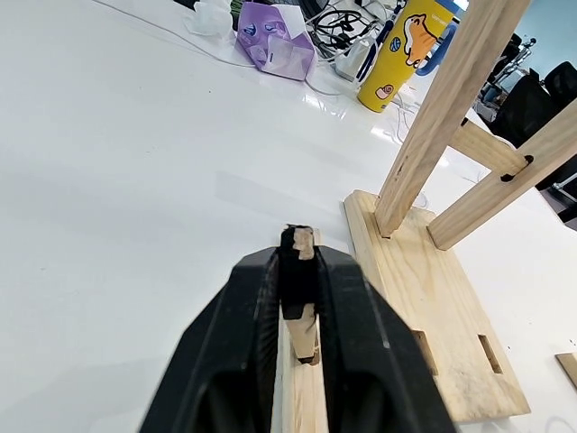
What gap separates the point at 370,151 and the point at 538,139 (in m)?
0.23

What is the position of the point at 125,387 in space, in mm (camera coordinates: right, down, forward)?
(-95, 85, 154)

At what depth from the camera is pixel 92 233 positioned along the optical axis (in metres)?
0.20

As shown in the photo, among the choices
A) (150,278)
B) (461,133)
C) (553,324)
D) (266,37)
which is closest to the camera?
(150,278)

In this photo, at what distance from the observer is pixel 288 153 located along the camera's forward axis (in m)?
0.36

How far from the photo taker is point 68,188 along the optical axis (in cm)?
20.7

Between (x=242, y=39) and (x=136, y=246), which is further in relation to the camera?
(x=242, y=39)

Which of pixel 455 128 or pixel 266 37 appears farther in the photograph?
pixel 266 37

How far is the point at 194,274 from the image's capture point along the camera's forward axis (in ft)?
0.69

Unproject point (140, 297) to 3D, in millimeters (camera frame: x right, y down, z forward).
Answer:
(-104, 41, 184)

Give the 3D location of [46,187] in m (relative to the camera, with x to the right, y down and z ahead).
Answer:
(-0.182, -0.036, 0.201)

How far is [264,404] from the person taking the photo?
0.06 m

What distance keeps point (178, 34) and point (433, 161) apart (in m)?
0.44

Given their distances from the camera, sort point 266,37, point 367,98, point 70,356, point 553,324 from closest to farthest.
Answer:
point 70,356
point 553,324
point 266,37
point 367,98

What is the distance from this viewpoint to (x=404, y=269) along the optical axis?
280 millimetres

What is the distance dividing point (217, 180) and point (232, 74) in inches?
9.78

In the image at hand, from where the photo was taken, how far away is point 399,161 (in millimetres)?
258

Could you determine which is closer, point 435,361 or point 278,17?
point 435,361

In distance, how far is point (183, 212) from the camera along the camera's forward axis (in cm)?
23.8

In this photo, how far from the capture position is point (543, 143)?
0.26 m

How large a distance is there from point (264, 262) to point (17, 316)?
0.544 ft

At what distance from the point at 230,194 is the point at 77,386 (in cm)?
18.5

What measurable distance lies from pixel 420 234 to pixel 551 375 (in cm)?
22.3
